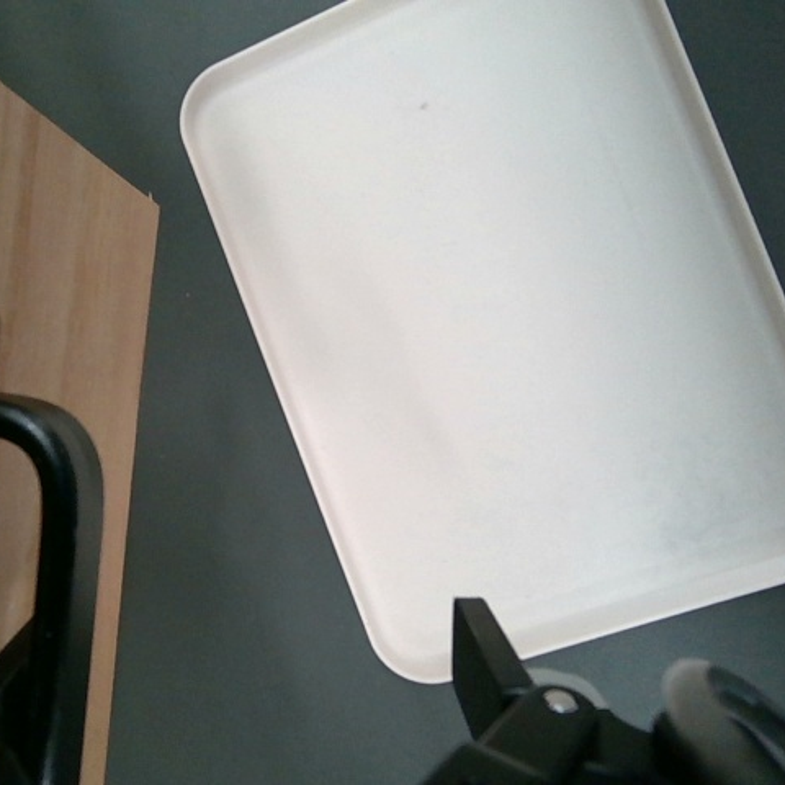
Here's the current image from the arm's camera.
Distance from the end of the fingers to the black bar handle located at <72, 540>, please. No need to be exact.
61mm
